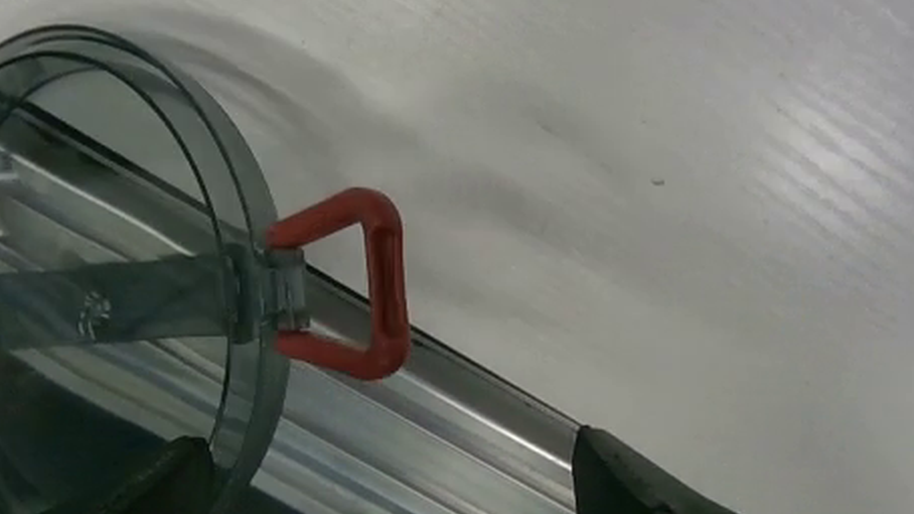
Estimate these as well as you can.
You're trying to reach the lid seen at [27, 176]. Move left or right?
left
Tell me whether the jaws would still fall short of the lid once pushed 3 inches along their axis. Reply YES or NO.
YES
